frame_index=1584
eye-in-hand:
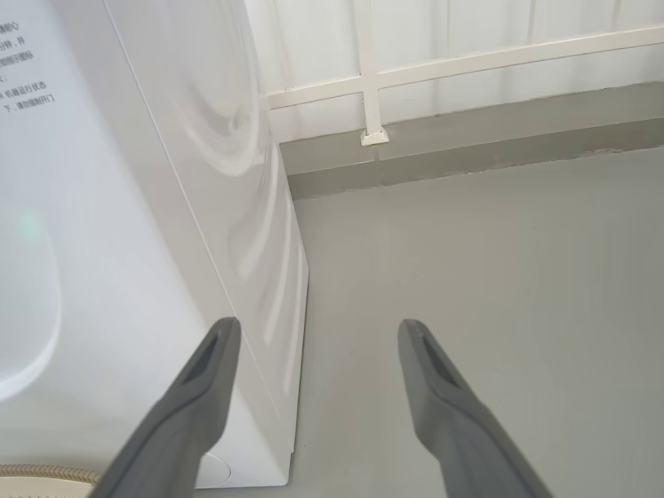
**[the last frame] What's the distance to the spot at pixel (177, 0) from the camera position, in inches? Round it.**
12

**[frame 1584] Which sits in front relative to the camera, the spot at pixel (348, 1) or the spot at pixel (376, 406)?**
spot at pixel (376, 406)

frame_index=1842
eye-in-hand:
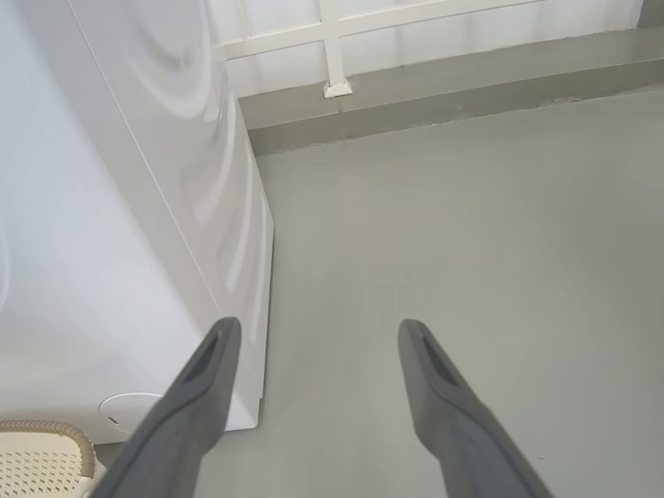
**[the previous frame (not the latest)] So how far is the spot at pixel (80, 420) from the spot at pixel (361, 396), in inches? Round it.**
13

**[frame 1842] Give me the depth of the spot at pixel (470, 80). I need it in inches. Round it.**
40

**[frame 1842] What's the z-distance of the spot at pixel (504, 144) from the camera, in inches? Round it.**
35

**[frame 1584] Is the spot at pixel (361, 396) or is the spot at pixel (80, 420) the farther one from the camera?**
spot at pixel (361, 396)

